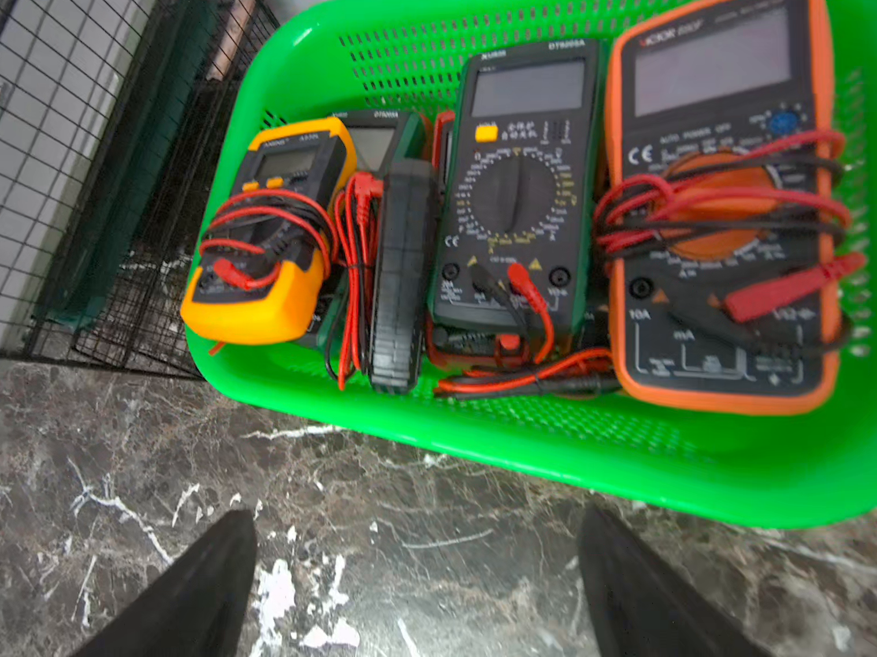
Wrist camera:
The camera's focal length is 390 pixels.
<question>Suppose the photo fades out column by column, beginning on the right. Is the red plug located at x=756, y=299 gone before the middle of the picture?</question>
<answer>Yes</answer>
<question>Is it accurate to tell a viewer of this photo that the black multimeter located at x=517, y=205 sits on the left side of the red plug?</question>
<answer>Yes</answer>
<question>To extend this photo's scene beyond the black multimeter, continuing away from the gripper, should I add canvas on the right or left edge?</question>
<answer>Right</answer>
